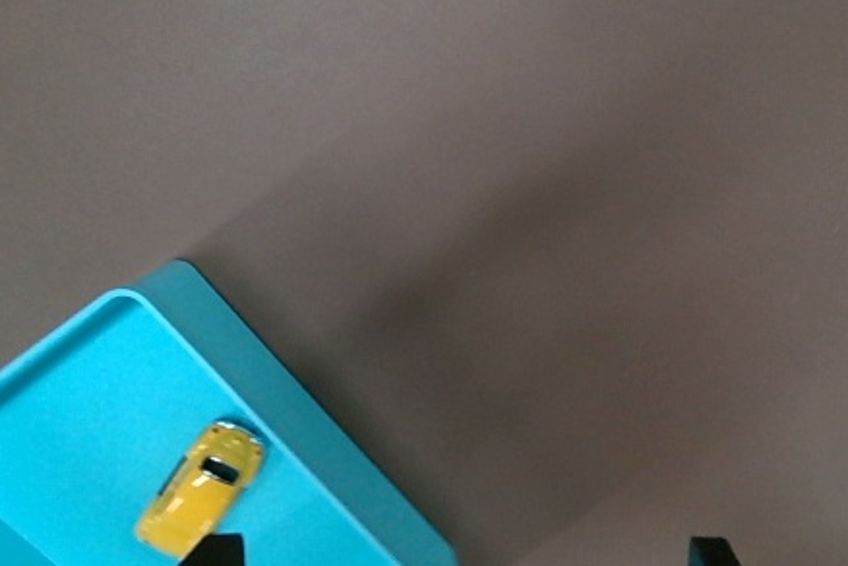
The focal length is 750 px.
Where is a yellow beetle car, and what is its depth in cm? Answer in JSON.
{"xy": [198, 487], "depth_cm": 49.2}
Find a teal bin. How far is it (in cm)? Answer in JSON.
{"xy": [366, 520], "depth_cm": 45.5}
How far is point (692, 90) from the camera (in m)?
0.501
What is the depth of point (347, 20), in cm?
45.9
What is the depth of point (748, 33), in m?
0.496
